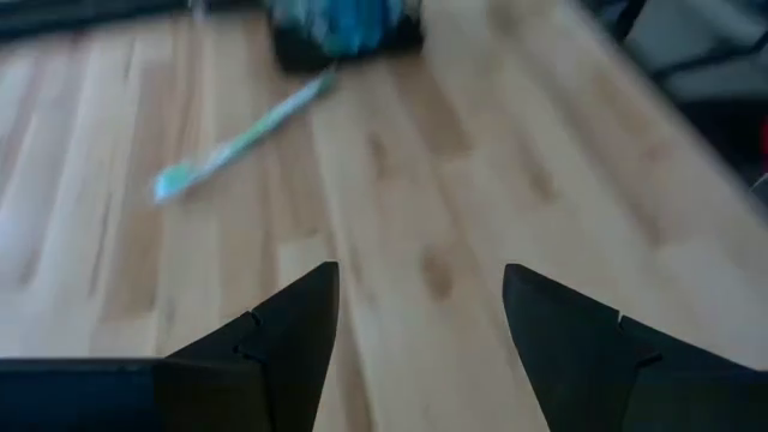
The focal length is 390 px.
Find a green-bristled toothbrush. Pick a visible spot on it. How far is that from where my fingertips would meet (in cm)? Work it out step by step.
Where the fingertips would meet: at (422, 287), depth ≈ 11.0 cm
Green-bristled toothbrush: at (187, 173), depth ≈ 33.0 cm
Ahead = object depth - fingertip depth = 33.0 - 11.0 = 22.0 cm
Right of the fingertips ≈ -17.9 cm
Down from the fingertips ≈ -5.9 cm
Straight-line distance = √(ahead² + right² + down²) = √(22.0² + (-17.9)² + (-5.9)²) = 29.0 cm
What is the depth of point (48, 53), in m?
0.427
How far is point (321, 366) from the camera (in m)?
0.092
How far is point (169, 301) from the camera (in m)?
0.271
